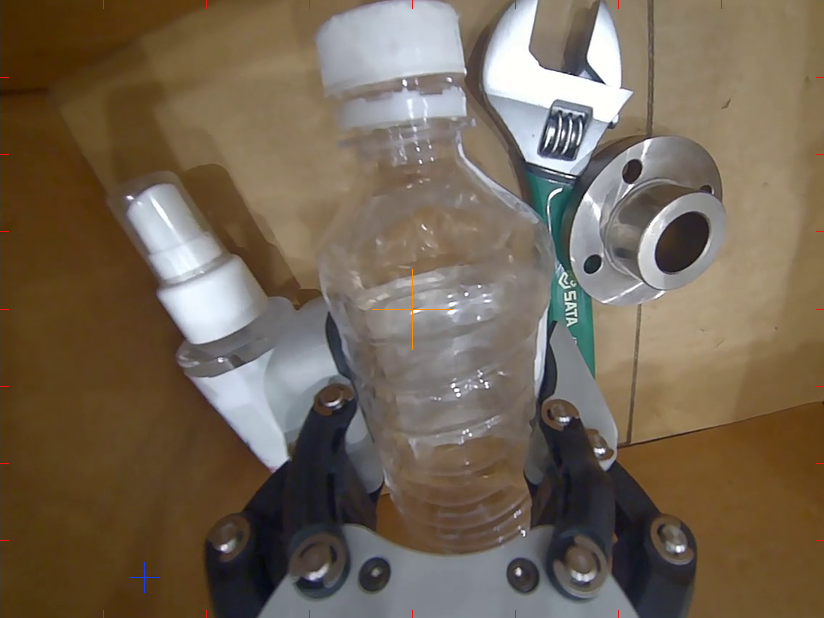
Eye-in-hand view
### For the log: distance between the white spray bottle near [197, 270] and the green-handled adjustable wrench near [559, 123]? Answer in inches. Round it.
5

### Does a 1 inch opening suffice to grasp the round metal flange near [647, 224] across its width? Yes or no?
No.

